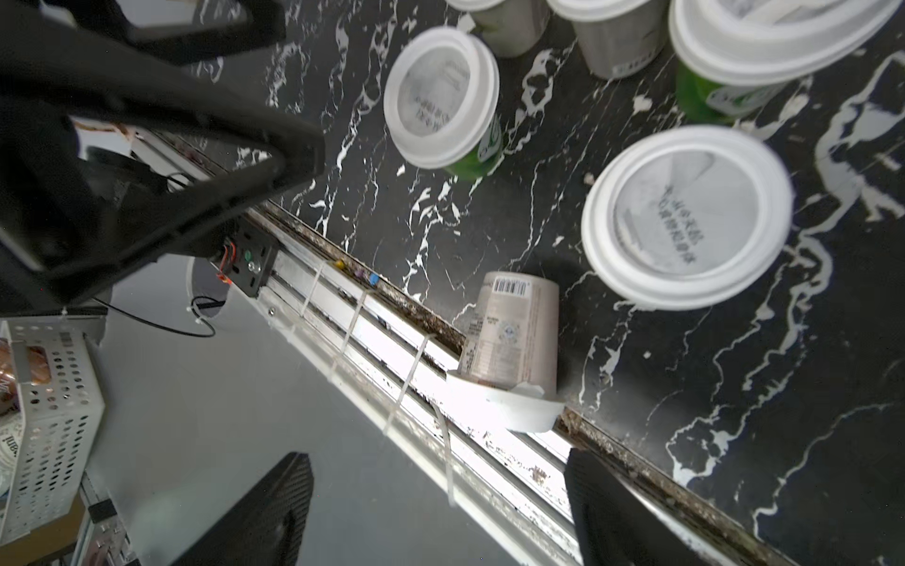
> how far till the fingertips are even with the yogurt cup located at (x=441, y=95)
Answer in cm. Reply in plain English.
It's 15.7 centimetres.
> What vertical jog, in the end effector's frame, puts the fingertips in line with the yogurt cup located at (x=441, y=95)? Answer in cm. Reply in plain English.
Move 9.9 centimetres up.
